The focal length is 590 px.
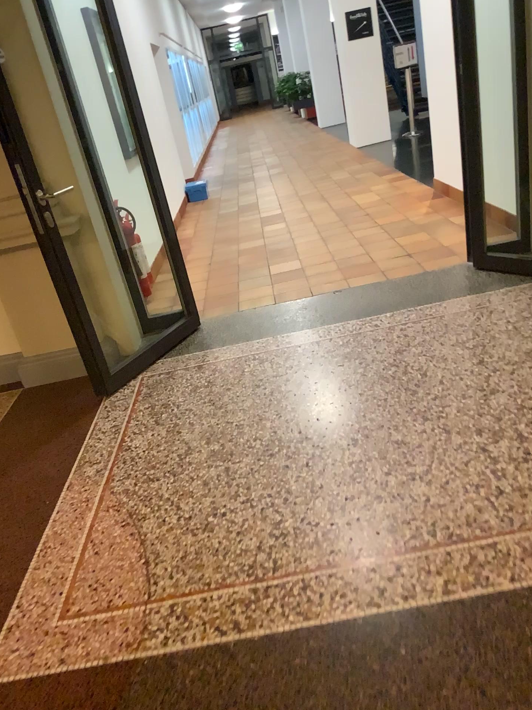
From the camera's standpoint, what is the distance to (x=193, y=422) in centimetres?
271

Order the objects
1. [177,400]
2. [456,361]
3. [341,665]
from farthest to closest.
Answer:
[177,400] > [456,361] > [341,665]

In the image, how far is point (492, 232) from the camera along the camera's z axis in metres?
4.25

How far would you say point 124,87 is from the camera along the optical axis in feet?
11.2

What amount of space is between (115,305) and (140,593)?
204 centimetres

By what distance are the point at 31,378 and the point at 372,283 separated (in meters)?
2.19

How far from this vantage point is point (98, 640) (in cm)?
169

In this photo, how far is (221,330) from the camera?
3.63 meters

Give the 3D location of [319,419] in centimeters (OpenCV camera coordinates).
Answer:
(23, 27, 251)

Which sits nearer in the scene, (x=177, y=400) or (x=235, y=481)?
(x=235, y=481)

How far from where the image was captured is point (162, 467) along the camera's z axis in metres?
2.42

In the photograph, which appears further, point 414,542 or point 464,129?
point 464,129

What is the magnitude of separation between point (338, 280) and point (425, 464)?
212 centimetres

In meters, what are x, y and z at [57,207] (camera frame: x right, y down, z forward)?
(-1.12, -0.79, 3.17)

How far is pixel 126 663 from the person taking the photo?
1.61 m

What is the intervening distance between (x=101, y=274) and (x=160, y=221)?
0.45 m

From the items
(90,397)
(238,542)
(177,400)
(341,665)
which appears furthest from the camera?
(90,397)

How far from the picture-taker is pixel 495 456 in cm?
206

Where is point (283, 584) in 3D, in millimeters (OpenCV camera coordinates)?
(50, 670, 1742)

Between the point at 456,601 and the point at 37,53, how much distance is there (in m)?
3.06

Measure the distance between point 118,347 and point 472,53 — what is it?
257 centimetres

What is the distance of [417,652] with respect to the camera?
146 centimetres

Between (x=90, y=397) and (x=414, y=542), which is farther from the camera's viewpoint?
(x=90, y=397)
